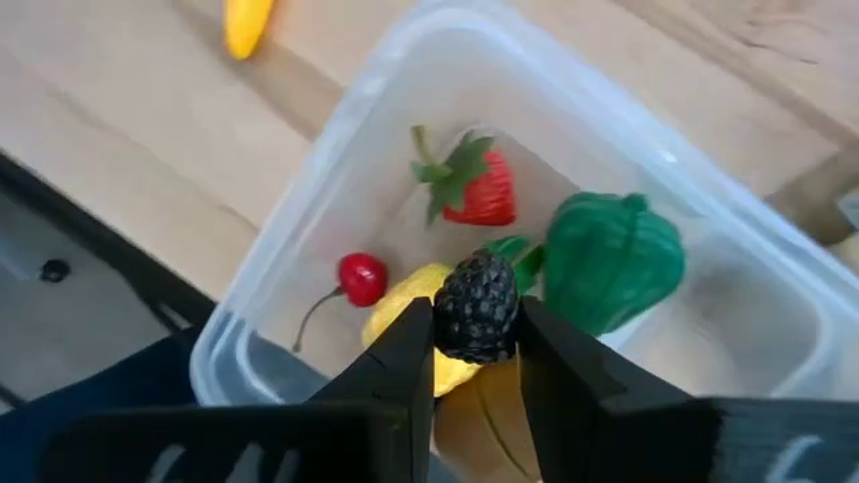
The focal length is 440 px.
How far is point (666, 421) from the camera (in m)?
0.05
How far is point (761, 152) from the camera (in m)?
0.17
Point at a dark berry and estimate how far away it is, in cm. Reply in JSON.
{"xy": [475, 303], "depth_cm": 9.6}
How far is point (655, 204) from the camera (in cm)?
18.0
